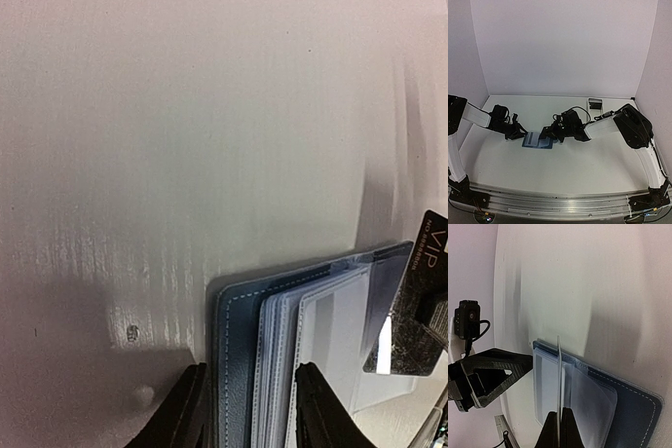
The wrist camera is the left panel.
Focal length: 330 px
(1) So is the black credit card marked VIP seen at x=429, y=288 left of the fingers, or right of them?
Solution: right
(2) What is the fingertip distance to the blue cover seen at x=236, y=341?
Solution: approx. 1.4cm
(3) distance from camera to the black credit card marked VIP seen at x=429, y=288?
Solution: approx. 14.9cm
